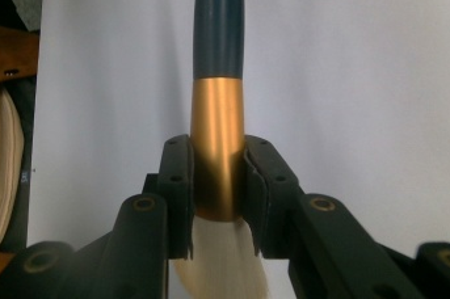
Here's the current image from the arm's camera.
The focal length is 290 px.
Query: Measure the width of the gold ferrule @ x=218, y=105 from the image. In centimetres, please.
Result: Somewhere near 1.4 centimetres.
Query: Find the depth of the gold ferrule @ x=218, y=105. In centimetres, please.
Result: Maybe 7.9 centimetres.
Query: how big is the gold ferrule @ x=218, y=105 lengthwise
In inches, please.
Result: close to 1.5 inches
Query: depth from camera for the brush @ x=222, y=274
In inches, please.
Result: The brush @ x=222, y=274 sits about 3.0 inches away.
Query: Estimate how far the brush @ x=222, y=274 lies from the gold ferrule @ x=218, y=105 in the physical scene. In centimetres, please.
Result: It comes to 4.6 centimetres.
